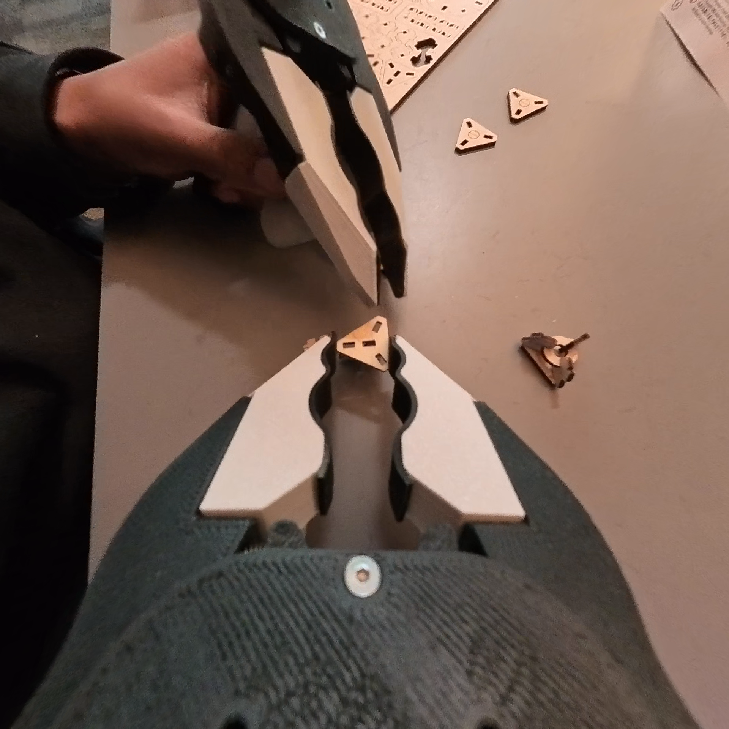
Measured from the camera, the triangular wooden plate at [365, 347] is 6.1 inches away.
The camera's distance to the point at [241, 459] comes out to 2.9 inches.
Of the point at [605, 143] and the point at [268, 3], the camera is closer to the point at [268, 3].
